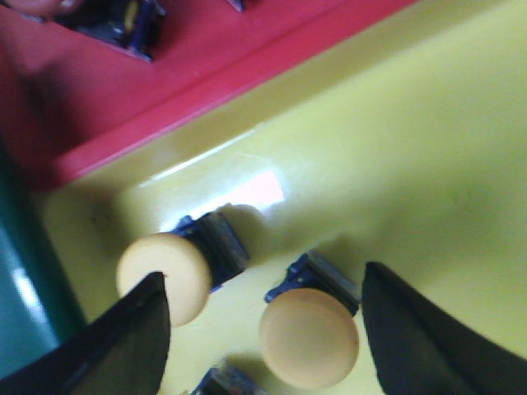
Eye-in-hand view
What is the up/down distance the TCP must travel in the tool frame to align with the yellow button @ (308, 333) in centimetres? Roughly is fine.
down by 3
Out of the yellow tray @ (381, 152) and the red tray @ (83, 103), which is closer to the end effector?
yellow tray
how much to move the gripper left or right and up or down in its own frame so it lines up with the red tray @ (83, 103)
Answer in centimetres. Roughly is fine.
left by 11 and up by 3
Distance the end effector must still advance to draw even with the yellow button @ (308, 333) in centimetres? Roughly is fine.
2
